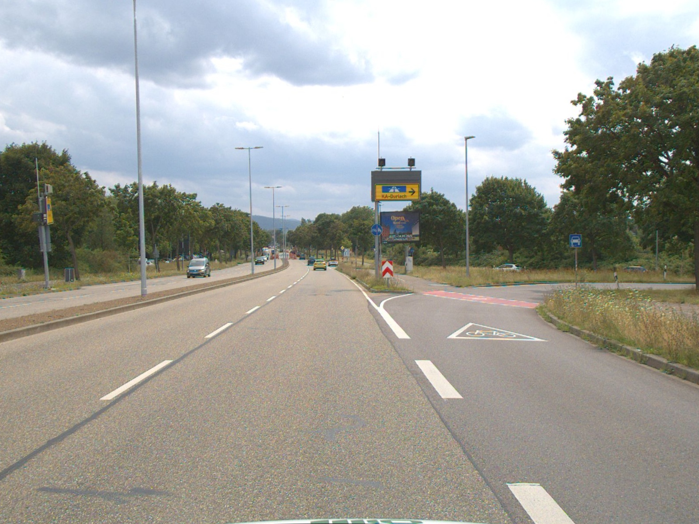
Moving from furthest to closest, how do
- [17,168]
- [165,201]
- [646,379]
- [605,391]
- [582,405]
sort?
[165,201] > [17,168] > [646,379] > [605,391] > [582,405]

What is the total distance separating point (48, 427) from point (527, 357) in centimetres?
748

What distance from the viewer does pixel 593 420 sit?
6.85 meters

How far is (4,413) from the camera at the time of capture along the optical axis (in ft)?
22.3

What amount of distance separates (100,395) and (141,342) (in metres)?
5.08

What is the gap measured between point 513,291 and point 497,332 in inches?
899

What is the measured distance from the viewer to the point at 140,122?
24471 millimetres

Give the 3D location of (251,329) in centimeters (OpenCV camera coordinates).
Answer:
(-211, 138, 1520)

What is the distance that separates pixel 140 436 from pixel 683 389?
6427 millimetres

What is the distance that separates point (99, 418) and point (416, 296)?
2366cm

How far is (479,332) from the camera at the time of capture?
1523 centimetres

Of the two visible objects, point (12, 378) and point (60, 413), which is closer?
point (60, 413)

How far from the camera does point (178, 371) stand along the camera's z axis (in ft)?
31.0

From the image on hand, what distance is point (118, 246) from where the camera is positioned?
259 feet

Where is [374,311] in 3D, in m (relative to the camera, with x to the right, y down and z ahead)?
(0.72, 1.38, 20.68)

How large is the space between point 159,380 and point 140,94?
18.0 meters

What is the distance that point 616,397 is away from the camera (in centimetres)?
808

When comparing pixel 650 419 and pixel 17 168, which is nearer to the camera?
pixel 650 419

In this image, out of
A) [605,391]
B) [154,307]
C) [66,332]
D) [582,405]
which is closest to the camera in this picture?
[582,405]

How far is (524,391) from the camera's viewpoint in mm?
8363

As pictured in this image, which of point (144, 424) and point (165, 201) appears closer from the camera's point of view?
point (144, 424)

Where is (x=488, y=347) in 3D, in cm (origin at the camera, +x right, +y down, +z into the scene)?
(246, 145, 1262)

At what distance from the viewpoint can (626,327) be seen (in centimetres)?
1317
